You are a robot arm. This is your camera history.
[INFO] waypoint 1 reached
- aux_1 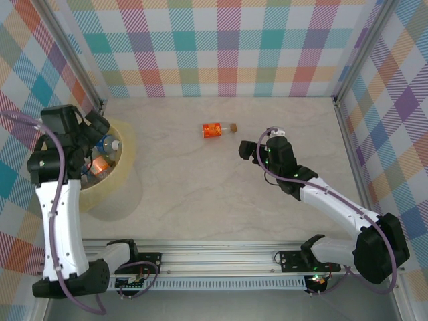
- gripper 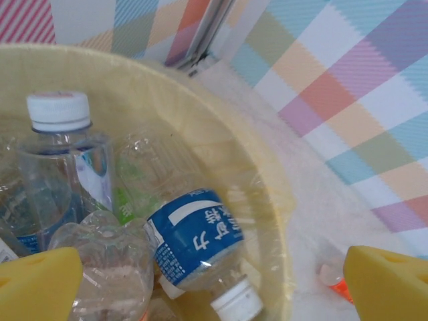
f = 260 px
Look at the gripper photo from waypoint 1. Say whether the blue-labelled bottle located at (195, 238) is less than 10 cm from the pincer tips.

yes

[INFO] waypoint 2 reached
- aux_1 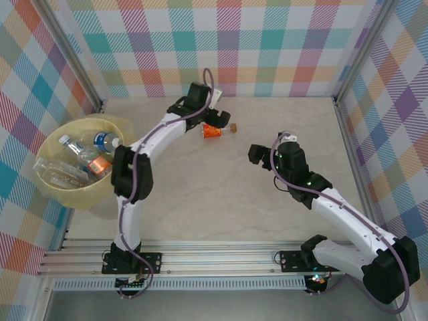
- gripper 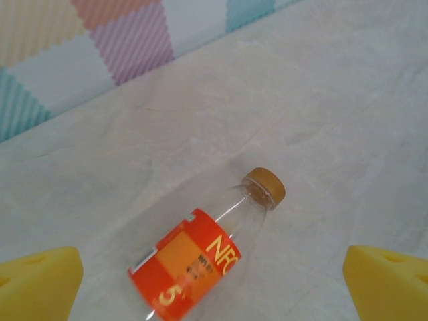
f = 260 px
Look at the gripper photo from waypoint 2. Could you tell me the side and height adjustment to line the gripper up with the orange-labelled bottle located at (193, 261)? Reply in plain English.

Needs 1.2 cm left and 8.0 cm down to point at the orange-labelled bottle located at (193, 261).

